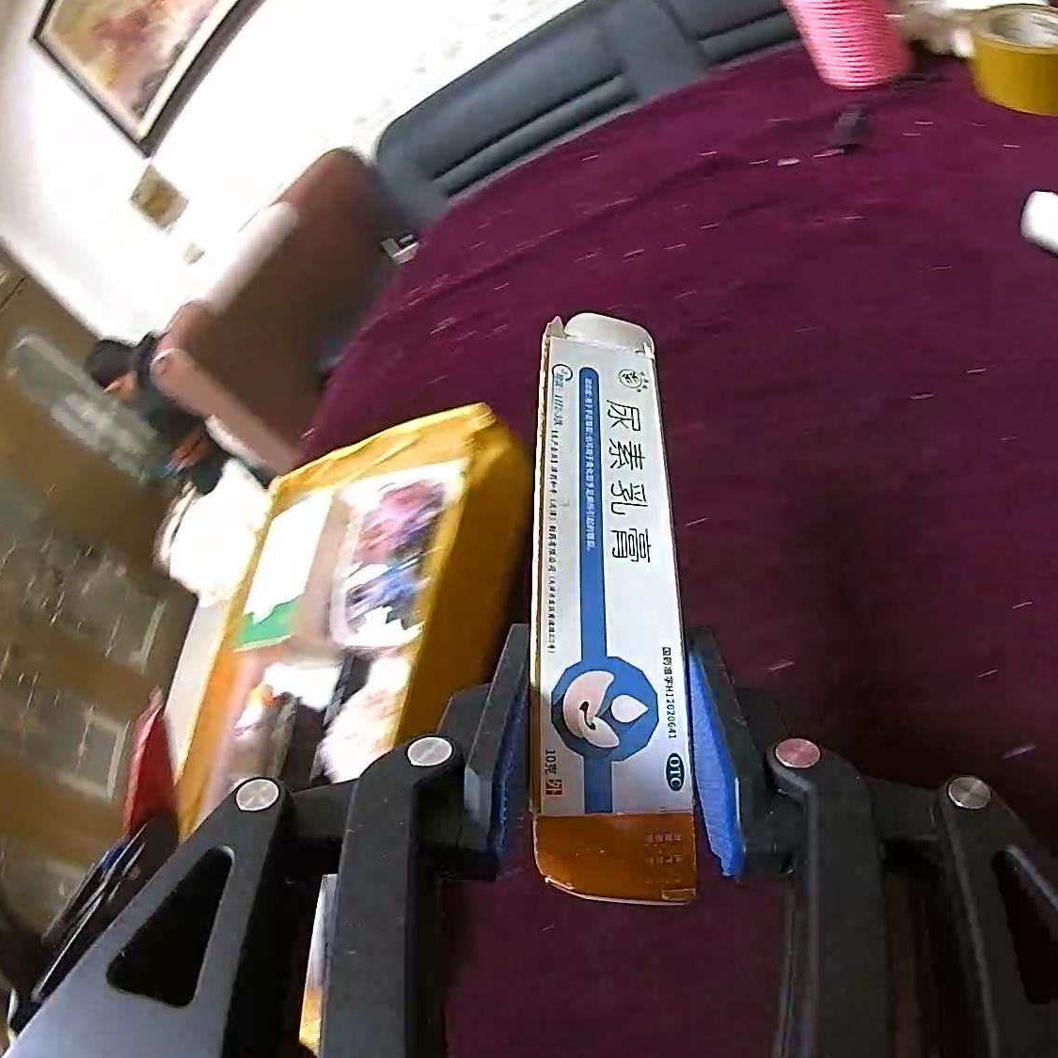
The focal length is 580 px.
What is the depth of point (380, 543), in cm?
28.2
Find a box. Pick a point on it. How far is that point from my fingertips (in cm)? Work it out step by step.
Where the fingertips would meet: pixel (610, 651), depth ≈ 12.9 cm
Box: pixel (606, 577), depth ≈ 11.5 cm
Forward = object depth - fingertip depth = 11.5 - 12.9 = -1.4 cm
Right of the fingertips ≈ -0.1 cm
Down from the fingertips ≈ -1.9 cm
Distance = √(forward² + right² + down²) = √((-1.4)² + (-0.1)² + (-1.9)²) = 2.4 cm
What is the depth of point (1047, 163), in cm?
21.9
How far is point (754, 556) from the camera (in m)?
0.210
